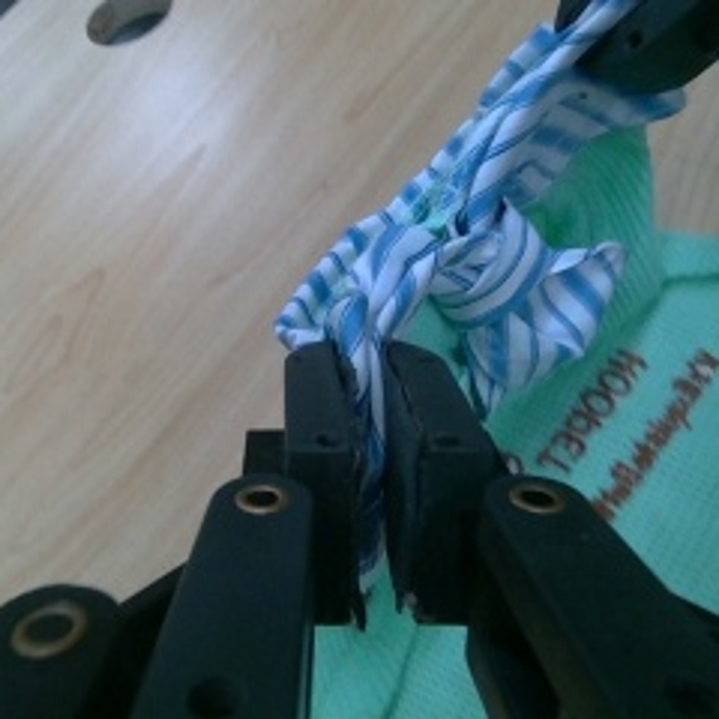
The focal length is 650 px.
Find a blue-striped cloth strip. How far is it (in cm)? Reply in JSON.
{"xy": [450, 250], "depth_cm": 10.3}
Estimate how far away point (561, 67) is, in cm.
11.1
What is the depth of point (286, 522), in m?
0.067
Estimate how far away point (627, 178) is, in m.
0.148
